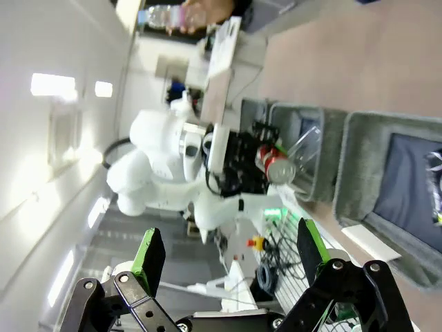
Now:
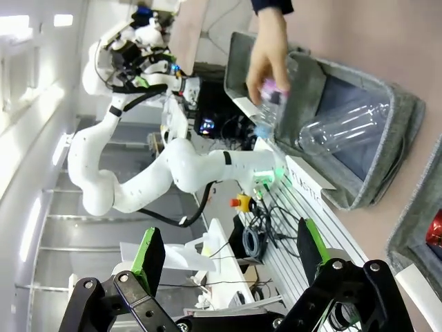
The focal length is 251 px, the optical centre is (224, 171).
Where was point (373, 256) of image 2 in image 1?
[341, 242]
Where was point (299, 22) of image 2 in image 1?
[286, 85]
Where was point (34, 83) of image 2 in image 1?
[76, 143]
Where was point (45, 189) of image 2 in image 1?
[79, 246]
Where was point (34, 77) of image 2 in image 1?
[76, 137]
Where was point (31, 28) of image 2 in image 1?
[76, 91]
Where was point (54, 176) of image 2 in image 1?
[89, 237]
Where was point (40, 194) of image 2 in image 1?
[74, 249]
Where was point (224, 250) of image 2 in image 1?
[241, 286]
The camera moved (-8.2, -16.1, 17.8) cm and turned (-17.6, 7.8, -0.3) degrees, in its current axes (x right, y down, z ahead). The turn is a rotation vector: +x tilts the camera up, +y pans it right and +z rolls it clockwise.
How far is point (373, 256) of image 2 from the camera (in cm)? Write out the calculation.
Same point in image 1: (341, 242)
Lens distortion: too large to triangulate
Depth ≈ 38.1 cm
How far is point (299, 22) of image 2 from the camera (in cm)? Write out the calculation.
Same point in image 1: (286, 85)
Lens distortion: too large to triangulate
Depth ≈ 55.7 cm
